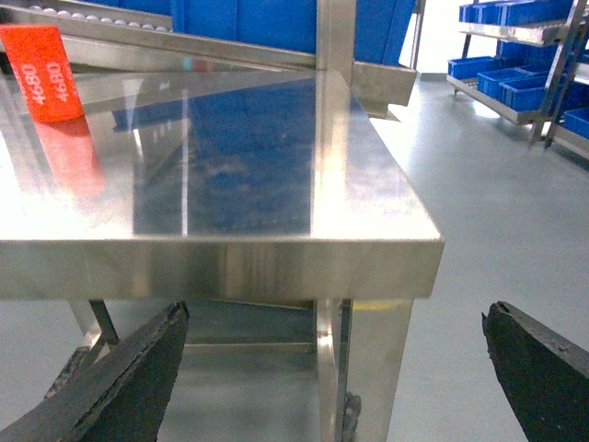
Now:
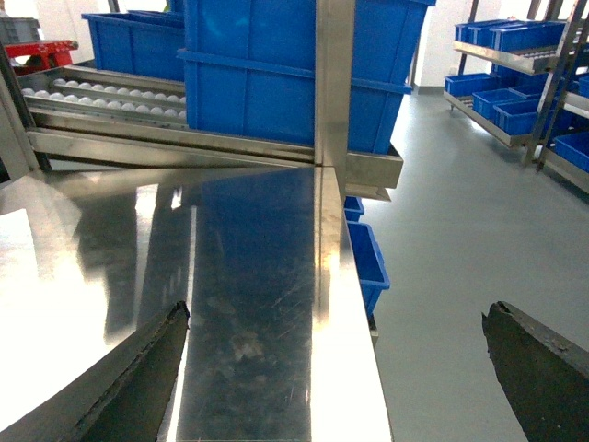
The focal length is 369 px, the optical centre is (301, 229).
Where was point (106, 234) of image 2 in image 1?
hidden
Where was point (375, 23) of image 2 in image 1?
out of view
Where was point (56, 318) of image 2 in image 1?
out of view
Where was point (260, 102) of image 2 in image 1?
[255, 2]
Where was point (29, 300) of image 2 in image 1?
out of view
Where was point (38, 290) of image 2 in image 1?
out of view
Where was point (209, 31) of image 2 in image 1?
out of view
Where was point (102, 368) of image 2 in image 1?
on the gripper
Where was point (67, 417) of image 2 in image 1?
on the gripper
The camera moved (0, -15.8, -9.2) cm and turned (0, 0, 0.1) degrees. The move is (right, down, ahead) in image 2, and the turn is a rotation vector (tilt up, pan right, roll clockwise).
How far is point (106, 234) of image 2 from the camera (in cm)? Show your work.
Same point in image 1: hidden, so can't triangulate
Depth: about 52.6 cm
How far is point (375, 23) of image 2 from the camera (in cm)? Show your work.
Same point in image 1: out of view, so can't triangulate
Depth: about 68.7 cm
